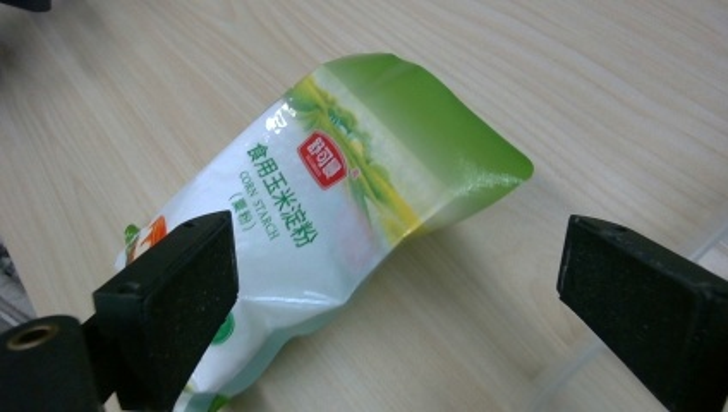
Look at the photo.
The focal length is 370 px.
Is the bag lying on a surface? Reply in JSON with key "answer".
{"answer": "yes"}

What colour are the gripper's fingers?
Black

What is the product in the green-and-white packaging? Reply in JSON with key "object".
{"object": "corn starch"}

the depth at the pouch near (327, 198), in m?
0.176

